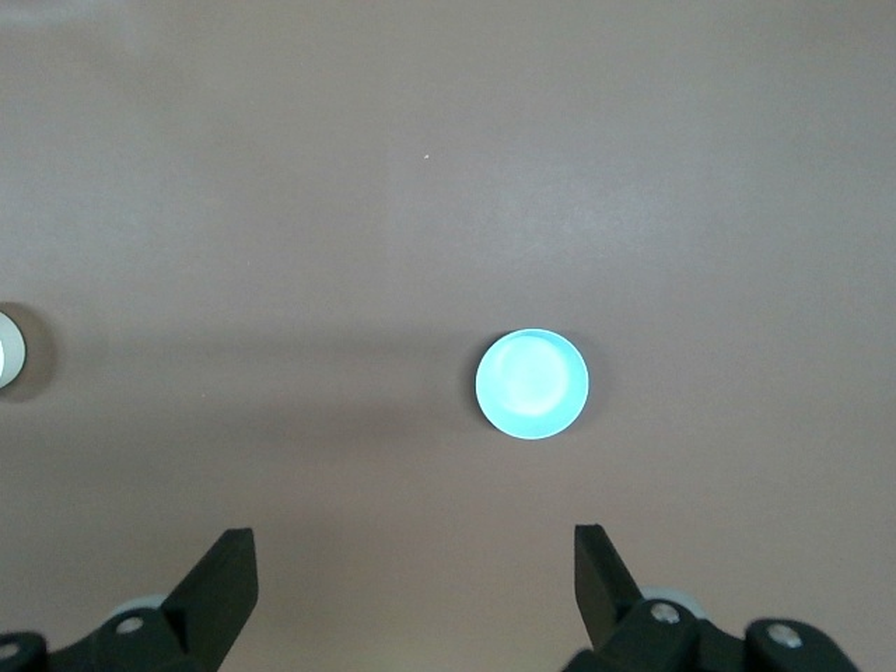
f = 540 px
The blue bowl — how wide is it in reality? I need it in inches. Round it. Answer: about 5 inches
